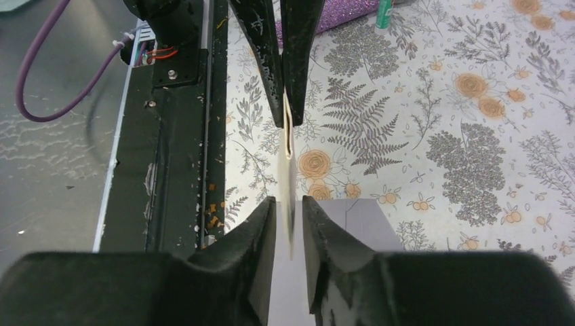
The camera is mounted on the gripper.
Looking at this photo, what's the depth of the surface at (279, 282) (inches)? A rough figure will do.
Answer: Maybe 12in.
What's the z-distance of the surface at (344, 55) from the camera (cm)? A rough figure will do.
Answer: I'd estimate 43cm.
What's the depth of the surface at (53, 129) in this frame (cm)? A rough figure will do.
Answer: Roughly 43cm.
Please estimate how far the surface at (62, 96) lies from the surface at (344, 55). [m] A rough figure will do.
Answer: Just about 0.44m.
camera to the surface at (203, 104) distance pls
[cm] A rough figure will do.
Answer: Its depth is about 42cm.
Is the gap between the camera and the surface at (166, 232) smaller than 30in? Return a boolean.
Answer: True
